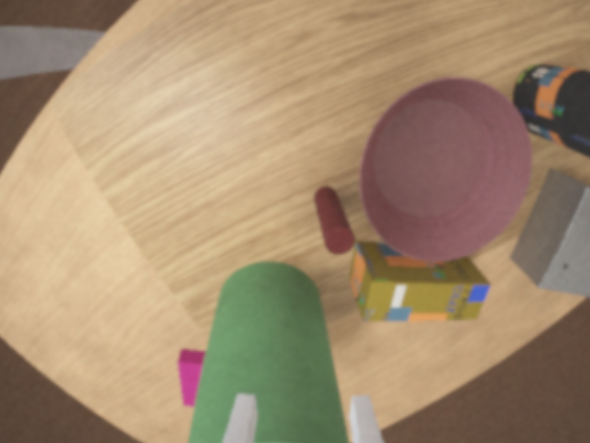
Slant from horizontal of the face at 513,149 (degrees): 65
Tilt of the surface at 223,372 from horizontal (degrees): 89
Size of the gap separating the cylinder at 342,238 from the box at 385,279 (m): 0.04
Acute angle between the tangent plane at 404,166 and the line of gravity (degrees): 90
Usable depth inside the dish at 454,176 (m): 0.04
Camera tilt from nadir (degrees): 24
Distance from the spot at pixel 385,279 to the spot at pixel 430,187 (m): 0.09
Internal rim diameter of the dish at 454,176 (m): 0.14
